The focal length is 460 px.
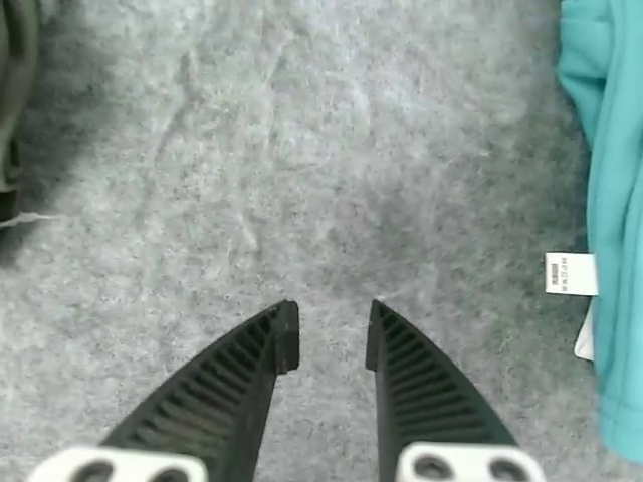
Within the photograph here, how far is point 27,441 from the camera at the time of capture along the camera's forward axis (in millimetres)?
163

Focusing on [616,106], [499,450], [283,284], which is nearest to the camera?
[499,450]

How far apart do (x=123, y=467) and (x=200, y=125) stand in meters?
0.10

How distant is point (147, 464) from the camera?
71 mm

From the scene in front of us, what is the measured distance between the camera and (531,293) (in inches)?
6.32

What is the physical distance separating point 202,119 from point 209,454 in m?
0.10

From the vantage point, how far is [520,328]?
6.41 inches

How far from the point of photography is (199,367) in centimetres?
10.0

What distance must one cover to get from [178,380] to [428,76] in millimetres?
114

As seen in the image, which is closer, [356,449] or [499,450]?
[499,450]

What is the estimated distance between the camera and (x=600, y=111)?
133 millimetres

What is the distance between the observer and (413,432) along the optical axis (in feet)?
0.27

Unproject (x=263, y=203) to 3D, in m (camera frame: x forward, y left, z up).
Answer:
(0.150, 0.018, 0.011)

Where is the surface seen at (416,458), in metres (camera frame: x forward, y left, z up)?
(0.072, -0.016, -0.035)

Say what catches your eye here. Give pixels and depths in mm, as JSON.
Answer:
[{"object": "teal shirt", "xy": [603, 181], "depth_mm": 132}]

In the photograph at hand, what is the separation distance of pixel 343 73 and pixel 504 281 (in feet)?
0.29

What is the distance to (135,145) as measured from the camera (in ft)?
0.48

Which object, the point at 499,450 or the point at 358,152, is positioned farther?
the point at 358,152
